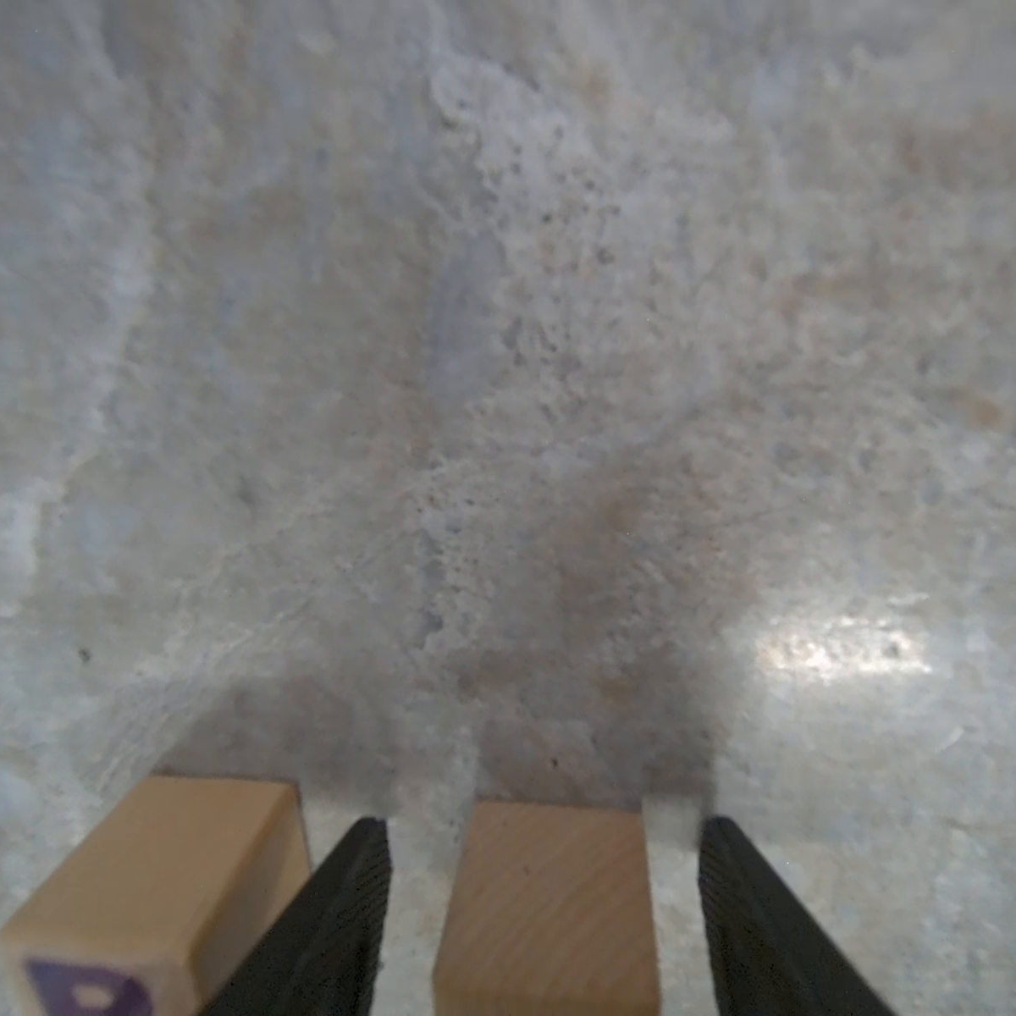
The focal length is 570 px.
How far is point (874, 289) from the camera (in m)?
0.070
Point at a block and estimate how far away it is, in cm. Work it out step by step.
Location: (550, 915)
Opposite edges: (449, 908), (651, 908)
Apparent span = 651 - 449 = 202 px
Real span ~ 2.9 cm
Distance from the camera = focal length * real span / apparent span = 570 * 2.9 / 202 = 8.2 cm
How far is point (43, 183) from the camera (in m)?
0.074
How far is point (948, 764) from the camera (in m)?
0.090
